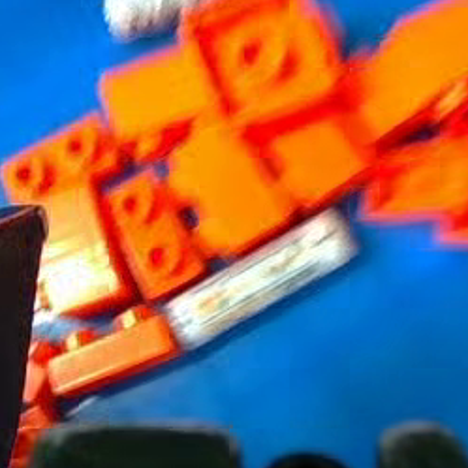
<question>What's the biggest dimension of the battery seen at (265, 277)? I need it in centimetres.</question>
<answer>~4.8 centimetres</answer>
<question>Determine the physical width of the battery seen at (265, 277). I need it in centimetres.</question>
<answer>~1.3 centimetres</answer>
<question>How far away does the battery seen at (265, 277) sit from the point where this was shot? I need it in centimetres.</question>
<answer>~17.3 centimetres</answer>
